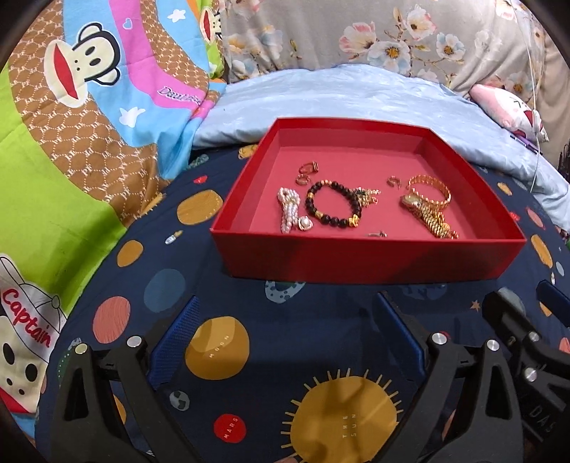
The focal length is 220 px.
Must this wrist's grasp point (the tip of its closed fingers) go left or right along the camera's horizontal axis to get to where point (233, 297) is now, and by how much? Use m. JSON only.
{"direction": "left", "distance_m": 0.037}

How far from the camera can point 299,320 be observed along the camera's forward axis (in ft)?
0.439

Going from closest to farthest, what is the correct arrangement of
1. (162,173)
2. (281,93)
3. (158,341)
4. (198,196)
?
(158,341), (198,196), (162,173), (281,93)

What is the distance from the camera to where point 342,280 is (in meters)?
0.146

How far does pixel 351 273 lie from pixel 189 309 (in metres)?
0.101

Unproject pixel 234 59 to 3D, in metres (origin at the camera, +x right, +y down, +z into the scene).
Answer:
(-0.248, -0.837, 0.802)

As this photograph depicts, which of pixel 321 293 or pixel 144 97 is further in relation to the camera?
pixel 144 97

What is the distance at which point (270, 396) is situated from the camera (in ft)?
0.326

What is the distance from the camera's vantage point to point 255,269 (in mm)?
149

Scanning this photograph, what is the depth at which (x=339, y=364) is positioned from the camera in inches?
4.33

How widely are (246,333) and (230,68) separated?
42.08 inches

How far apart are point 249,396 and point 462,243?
0.157 metres

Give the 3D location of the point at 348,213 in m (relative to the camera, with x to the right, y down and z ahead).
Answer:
(0.061, -0.017, 0.202)

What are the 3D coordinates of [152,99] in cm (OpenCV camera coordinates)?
(-28.3, -28.1, 34.0)

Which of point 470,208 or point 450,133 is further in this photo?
point 450,133

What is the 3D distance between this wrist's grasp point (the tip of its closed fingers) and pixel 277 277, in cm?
2.3

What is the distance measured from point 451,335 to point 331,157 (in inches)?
10.03

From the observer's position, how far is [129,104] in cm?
30.0

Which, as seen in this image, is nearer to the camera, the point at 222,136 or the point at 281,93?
the point at 222,136

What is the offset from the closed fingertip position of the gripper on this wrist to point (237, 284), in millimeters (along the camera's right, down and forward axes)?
(-36, 5, 27)

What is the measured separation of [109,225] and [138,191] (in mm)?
67

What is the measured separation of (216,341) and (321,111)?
39.0 cm

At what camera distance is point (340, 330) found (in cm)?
12.6

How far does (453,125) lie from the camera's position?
0.342 meters

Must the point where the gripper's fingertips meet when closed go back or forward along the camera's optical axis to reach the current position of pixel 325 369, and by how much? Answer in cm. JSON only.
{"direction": "back", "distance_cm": 2.1}

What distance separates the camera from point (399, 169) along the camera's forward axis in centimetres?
25.9

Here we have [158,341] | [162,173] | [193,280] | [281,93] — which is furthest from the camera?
[281,93]
